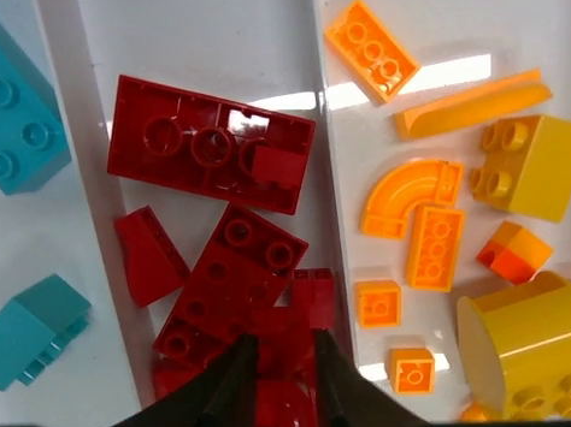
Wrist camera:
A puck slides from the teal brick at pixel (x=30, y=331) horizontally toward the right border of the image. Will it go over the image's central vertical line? yes
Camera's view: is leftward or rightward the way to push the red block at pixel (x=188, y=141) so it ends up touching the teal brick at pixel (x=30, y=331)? leftward
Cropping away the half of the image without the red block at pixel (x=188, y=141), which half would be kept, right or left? left
